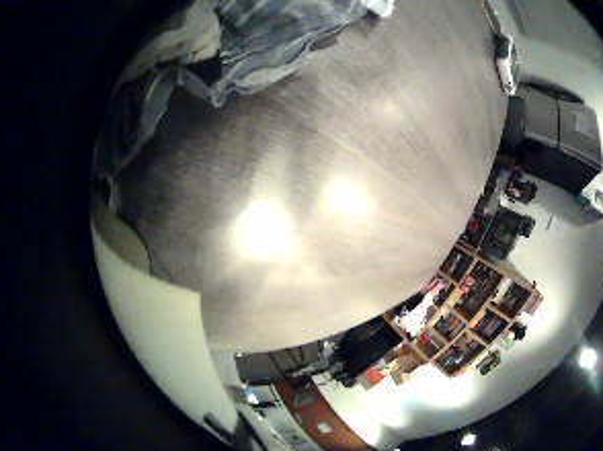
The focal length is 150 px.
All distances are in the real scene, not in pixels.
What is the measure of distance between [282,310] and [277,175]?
149 mm

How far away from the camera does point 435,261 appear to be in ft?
0.95

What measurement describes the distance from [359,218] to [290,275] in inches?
3.40

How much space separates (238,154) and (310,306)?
0.18m

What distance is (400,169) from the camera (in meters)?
0.12

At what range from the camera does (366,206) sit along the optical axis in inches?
5.28

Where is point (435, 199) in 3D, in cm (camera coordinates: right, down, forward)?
(19.4, -3.3, 16.5)

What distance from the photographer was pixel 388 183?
12.7cm

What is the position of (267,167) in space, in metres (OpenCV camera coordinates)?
(-0.023, -0.036, 0.099)

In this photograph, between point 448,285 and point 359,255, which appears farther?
point 448,285

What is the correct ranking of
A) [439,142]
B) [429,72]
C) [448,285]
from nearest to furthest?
[429,72] < [439,142] < [448,285]

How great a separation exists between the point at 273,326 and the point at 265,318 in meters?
0.03

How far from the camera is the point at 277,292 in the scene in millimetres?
159

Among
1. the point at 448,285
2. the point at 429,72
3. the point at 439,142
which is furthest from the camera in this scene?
the point at 448,285

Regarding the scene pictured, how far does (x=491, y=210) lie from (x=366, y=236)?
2.17 meters

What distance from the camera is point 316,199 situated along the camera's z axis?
0.391 ft

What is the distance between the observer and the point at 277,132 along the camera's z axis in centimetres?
8.9

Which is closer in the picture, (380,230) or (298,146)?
(298,146)

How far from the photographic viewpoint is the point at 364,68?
0.07 metres

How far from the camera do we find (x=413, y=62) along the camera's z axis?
0.06m

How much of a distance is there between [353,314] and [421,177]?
0.25m

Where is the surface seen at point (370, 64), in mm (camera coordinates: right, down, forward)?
(37, -118, 68)

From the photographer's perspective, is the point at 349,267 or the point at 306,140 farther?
the point at 349,267
